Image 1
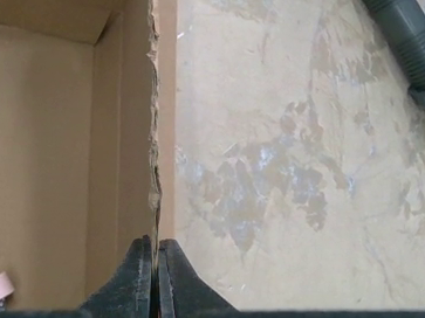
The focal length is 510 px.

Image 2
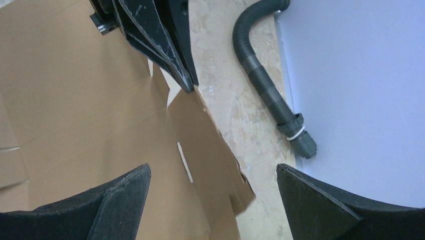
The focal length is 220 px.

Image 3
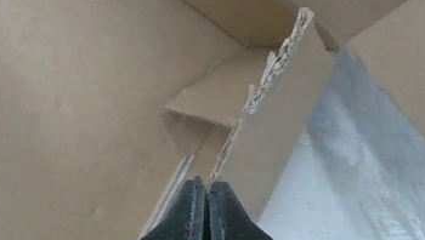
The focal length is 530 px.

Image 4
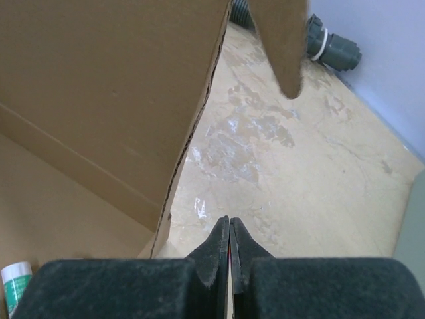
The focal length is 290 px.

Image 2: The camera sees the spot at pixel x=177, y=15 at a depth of seven inches.
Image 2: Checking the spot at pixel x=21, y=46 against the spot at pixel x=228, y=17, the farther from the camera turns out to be the spot at pixel x=228, y=17.
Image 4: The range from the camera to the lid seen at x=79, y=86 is seven inches.
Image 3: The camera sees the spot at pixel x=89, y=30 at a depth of ten inches.
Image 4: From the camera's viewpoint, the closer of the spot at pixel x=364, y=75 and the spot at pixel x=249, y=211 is the spot at pixel x=249, y=211.
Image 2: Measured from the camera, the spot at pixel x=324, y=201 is three inches away.
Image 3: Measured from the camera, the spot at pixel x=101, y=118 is ten inches away.
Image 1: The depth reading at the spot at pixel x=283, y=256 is nineteen inches.
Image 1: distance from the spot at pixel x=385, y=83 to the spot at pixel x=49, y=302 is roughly sixteen inches
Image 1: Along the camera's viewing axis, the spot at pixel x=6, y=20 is fifteen inches out.
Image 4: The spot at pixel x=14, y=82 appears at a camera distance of nine inches.
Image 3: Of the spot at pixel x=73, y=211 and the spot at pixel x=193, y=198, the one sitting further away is the spot at pixel x=73, y=211.
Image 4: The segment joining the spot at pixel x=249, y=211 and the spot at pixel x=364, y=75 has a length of fourteen inches.
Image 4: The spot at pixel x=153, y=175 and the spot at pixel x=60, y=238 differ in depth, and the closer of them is the spot at pixel x=153, y=175.
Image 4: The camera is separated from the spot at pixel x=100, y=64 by six inches.
